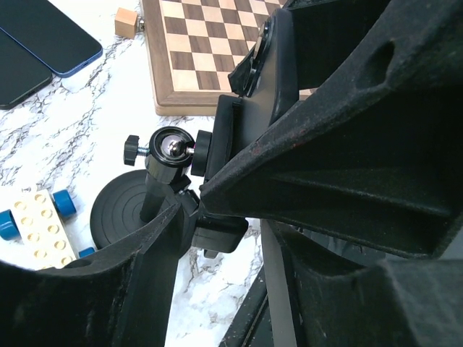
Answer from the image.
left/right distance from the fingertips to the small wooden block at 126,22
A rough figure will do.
Looks like 133 mm to the left.
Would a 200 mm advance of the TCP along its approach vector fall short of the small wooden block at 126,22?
yep
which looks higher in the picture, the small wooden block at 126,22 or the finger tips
In the picture, the small wooden block at 126,22 appears higher than the finger tips.
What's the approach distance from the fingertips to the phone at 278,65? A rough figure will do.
10 mm forward.
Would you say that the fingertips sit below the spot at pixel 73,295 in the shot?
Nope.
